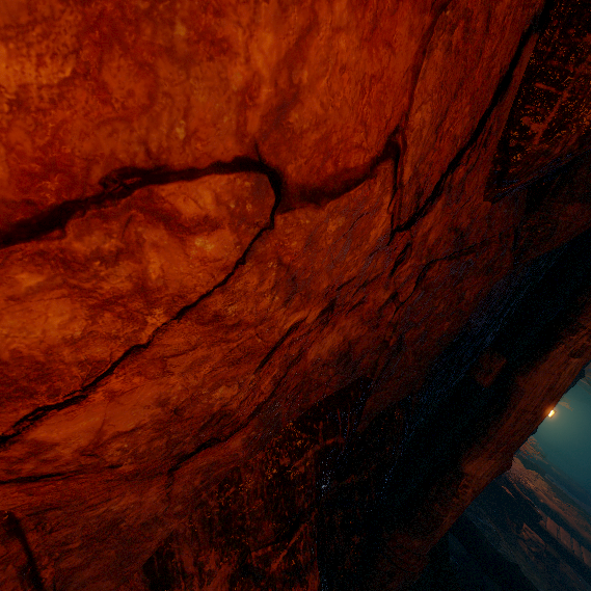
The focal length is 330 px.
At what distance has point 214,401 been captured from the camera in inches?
55.0

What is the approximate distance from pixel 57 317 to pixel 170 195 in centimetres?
39

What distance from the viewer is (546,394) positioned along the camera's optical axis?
92.4 inches

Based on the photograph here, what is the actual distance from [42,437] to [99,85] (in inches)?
36.6

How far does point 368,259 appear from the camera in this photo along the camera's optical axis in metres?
1.53

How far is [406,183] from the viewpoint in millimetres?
1347

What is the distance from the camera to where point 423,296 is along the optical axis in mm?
2244

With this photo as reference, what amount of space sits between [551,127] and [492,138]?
304mm

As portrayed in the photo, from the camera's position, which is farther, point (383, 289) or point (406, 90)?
point (383, 289)

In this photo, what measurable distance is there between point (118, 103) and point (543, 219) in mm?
2861

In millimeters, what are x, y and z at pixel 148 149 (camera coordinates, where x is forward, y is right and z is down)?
(718, -317, -318)

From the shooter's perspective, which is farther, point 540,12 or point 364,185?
point 540,12

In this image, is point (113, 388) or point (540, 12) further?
point (540, 12)

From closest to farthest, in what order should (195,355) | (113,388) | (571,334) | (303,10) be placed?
(303,10), (113,388), (195,355), (571,334)

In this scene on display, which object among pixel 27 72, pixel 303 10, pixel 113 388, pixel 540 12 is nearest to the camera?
pixel 27 72

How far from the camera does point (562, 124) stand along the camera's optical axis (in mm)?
1646

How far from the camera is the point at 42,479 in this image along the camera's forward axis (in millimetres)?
1098

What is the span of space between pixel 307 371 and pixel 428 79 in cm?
149

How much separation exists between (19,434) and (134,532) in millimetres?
1104

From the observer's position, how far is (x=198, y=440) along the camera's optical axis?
1505 mm

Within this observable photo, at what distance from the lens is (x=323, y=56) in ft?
2.65

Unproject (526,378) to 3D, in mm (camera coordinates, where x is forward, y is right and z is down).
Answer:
(2368, 1669, 596)

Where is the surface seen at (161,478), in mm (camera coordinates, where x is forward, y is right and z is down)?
(1555, -602, 822)
